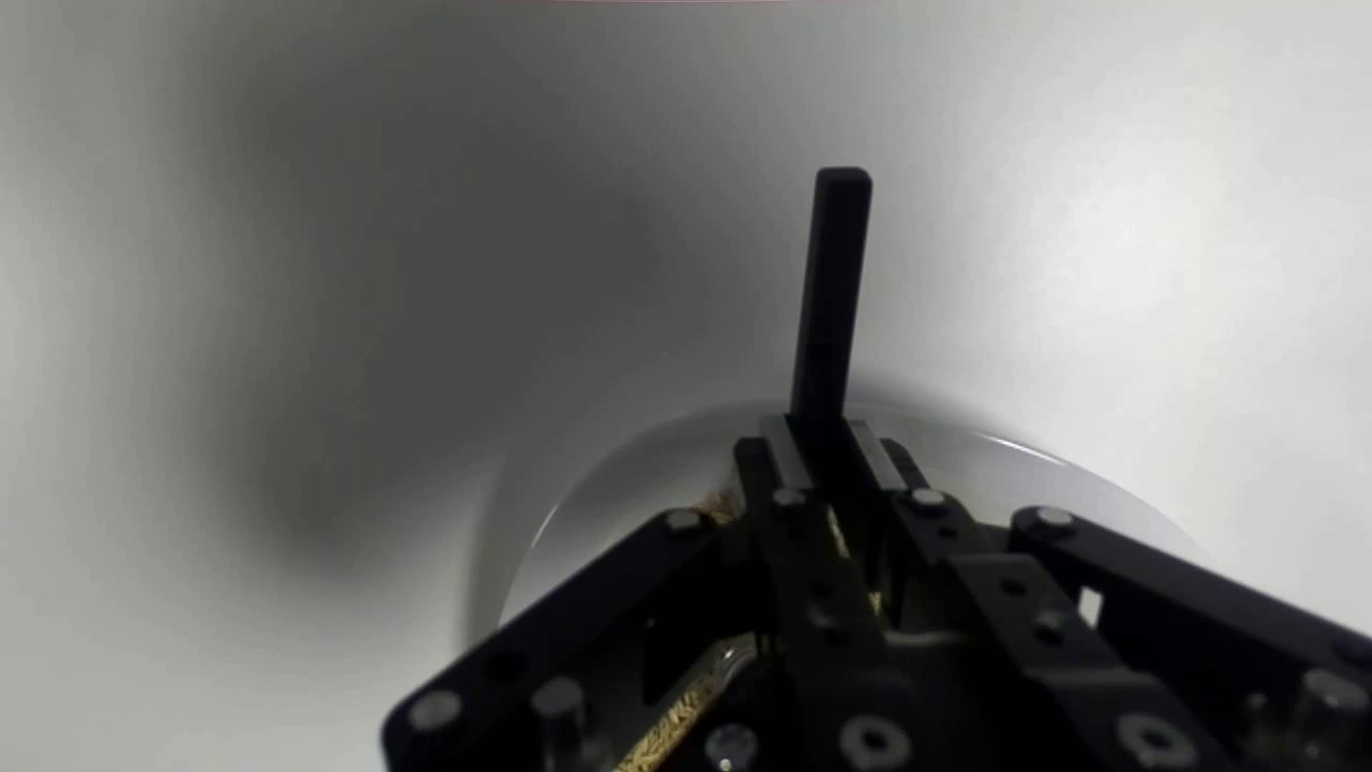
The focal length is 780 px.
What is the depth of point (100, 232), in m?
0.242
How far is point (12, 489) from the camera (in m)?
0.268
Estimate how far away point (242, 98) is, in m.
0.229
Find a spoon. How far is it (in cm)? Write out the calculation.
Pixel: (832, 290)
Opposite edges: (814, 440), (845, 167)
Size in pixels = √((845 - 814)² + (440 - 167)²) = 275 px
True size ≈ 5.5 cm
Depth = focal length · true size / size in pixels = 780 · 5.5 / 275 = 15.6 cm
